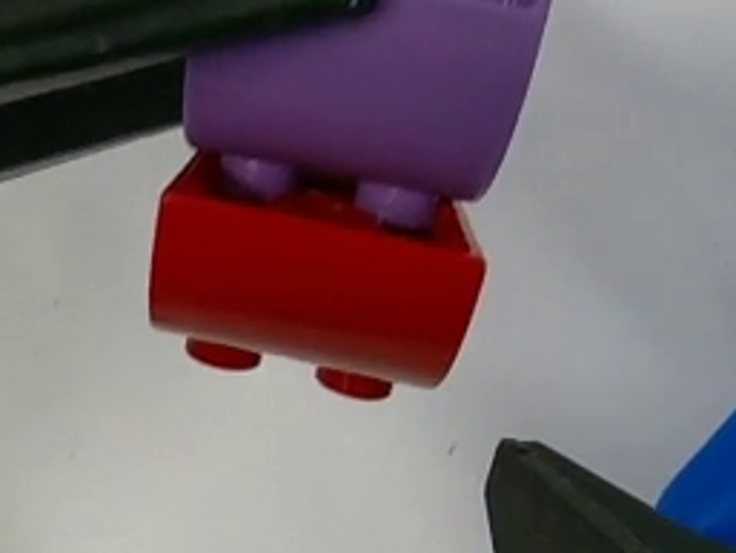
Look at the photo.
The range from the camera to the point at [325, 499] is 14.8 inches.
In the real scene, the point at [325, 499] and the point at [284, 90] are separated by 11.2 inches, point to point.
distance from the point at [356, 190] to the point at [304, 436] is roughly 10.9 inches
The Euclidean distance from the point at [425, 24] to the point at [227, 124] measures 0.8 inches.
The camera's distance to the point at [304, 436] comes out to 15.2 inches.
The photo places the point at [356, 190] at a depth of 4.6 inches.
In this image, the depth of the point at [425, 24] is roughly 4.1 inches.
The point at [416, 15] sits 4.1 inches from the camera.
